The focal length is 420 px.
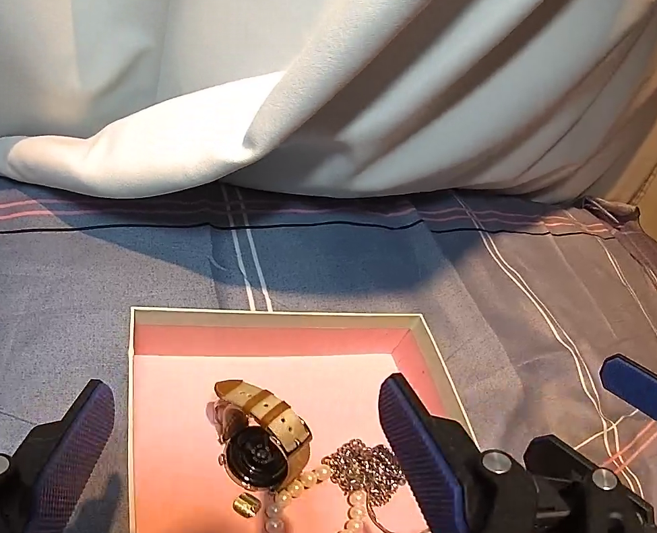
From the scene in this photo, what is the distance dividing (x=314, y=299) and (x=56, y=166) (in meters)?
0.228

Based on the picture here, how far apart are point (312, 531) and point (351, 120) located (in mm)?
261

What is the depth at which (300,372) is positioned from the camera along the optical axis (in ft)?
0.909

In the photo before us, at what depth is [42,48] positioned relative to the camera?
9.10 inches

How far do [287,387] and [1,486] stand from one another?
0.217 m

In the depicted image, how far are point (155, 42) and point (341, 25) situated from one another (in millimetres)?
199

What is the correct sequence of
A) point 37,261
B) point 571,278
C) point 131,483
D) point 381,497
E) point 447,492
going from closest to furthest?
point 447,492 → point 131,483 → point 381,497 → point 37,261 → point 571,278

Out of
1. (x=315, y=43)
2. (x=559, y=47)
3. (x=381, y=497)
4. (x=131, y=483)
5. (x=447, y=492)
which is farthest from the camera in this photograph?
(x=559, y=47)

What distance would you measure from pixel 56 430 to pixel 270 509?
0.161m

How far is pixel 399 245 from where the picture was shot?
0.413 m

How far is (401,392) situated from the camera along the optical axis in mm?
108

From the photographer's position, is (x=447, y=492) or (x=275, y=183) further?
(x=275, y=183)

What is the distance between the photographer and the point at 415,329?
0.294m

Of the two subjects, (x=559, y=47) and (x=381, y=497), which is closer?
(x=381, y=497)

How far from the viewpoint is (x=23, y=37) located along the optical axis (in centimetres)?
21.1

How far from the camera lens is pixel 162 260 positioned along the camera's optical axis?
29.8 cm

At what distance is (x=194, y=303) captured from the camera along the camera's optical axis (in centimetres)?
28.2

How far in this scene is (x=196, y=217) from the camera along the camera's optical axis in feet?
1.129

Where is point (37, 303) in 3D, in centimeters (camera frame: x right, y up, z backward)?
(-19.7, -2.6, -23.2)

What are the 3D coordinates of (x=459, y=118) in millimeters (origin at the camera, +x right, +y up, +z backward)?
(116, 124, -326)

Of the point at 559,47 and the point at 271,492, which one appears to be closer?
the point at 271,492

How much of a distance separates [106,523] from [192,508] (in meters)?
0.048

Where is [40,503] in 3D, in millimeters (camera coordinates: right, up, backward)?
(-53, -47, -56)
